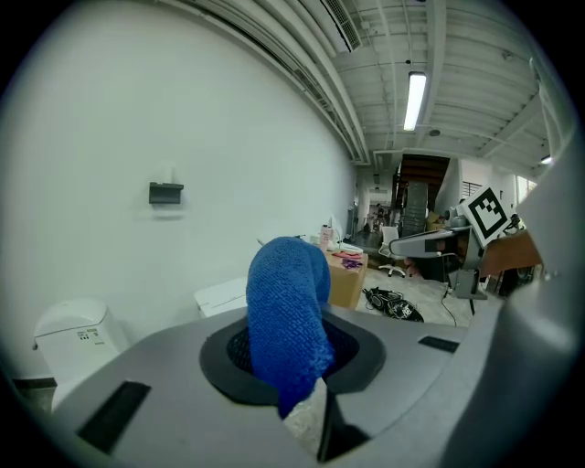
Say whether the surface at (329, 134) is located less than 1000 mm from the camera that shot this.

No

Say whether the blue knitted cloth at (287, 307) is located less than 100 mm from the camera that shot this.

Yes

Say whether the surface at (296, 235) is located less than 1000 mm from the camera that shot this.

No

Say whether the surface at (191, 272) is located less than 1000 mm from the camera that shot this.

Yes

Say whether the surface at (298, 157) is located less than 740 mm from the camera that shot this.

No

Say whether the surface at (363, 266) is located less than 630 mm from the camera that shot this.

No

